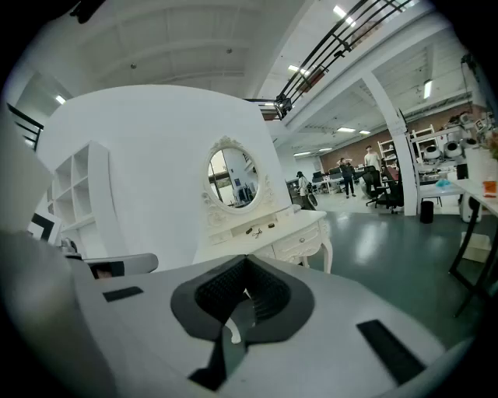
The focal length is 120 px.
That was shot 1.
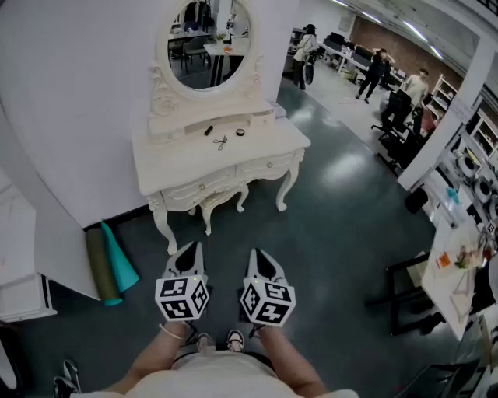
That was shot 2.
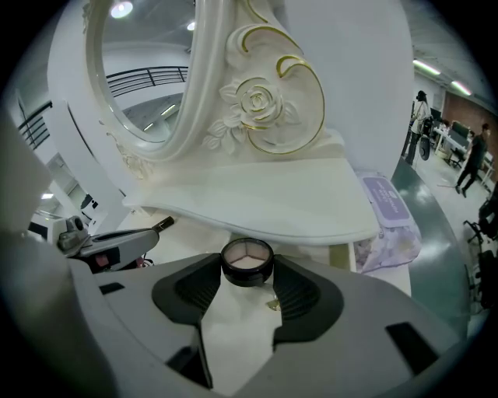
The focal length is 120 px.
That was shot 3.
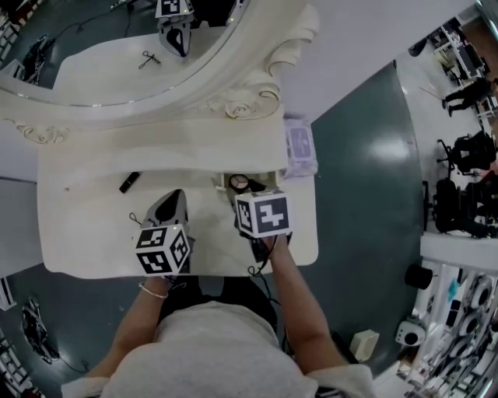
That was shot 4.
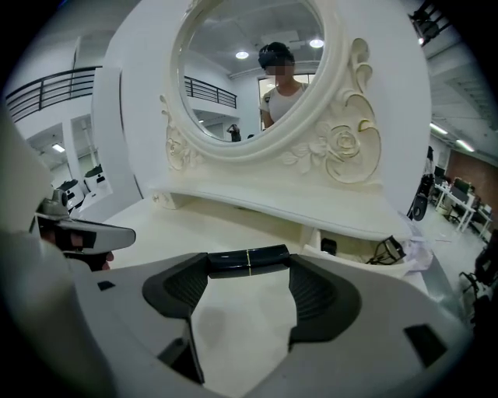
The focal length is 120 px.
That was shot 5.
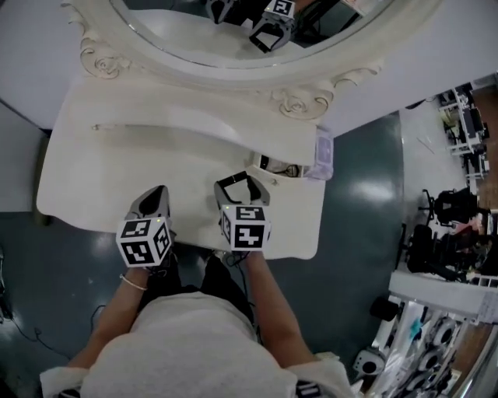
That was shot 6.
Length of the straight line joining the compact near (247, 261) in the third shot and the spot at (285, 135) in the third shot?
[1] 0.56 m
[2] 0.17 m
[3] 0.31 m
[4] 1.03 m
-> [2] 0.17 m
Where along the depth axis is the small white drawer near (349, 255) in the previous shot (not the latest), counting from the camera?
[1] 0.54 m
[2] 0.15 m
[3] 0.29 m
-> [2] 0.15 m
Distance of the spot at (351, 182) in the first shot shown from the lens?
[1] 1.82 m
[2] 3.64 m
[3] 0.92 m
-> [2] 3.64 m
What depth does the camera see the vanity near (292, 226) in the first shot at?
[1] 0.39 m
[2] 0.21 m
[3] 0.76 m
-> [3] 0.76 m
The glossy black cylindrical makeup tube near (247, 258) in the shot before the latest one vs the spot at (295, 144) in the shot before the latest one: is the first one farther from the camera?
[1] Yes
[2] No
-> [2] No
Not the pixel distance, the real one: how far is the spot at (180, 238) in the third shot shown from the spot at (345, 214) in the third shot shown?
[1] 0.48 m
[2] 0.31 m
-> [2] 0.31 m
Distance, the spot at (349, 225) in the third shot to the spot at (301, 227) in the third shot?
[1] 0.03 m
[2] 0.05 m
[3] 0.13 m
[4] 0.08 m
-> [2] 0.05 m
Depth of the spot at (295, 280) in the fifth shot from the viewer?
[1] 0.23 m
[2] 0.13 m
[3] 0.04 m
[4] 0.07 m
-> [4] 0.07 m
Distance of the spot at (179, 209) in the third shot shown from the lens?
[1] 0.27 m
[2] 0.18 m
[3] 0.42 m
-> [2] 0.18 m
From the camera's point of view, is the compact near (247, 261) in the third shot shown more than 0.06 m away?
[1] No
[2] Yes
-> [2] Yes
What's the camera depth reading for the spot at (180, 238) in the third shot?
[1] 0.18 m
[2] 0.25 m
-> [2] 0.25 m
